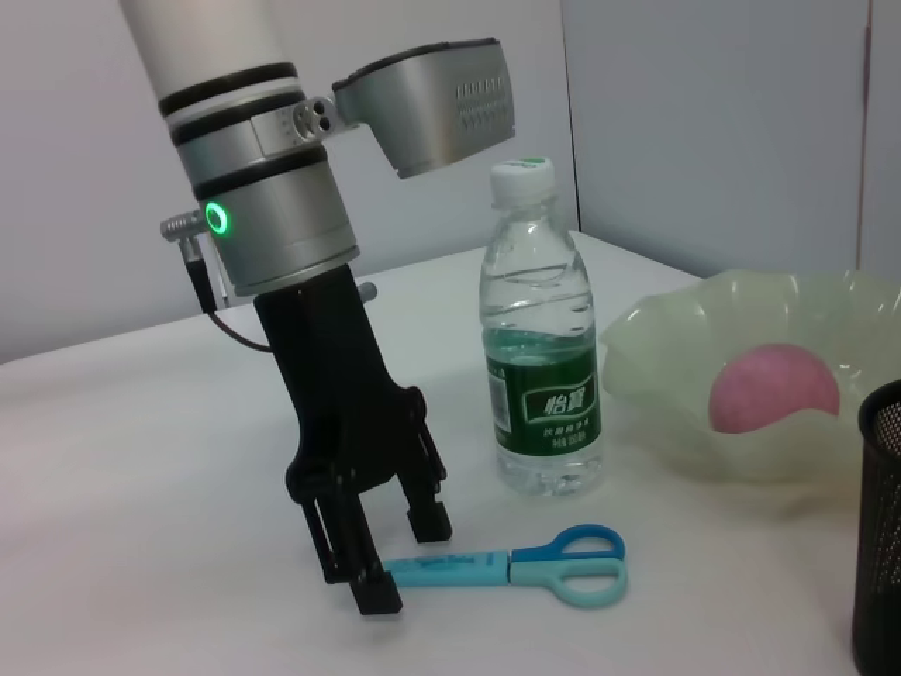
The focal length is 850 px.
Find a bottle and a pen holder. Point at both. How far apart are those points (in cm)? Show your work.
Bottle: pixel (537, 309), depth ≈ 42.7 cm
Pen holder: pixel (877, 599), depth ≈ 31.3 cm
Difference across the image ≈ 15.8 cm
Depth difference = 42.7 - 31.3 = 11.4 cm
Total distance = sqrt(difference across the image^2 + depth difference^2) = sqrt(15.8^2 + 11.4^2) = 19.5 cm
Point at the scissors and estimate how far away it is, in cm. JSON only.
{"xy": [539, 566], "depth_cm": 40.4}
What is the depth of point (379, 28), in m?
0.832
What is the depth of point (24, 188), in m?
0.762
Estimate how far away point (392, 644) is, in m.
0.380
